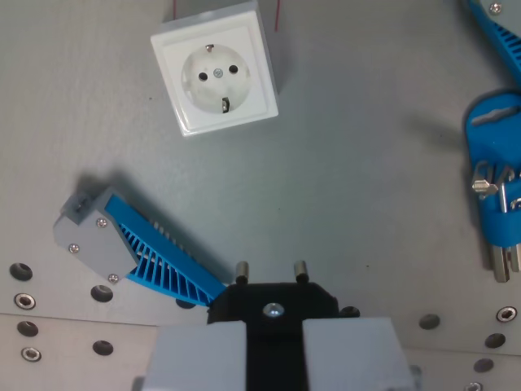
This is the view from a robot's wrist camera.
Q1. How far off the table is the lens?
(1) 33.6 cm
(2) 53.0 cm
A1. 1

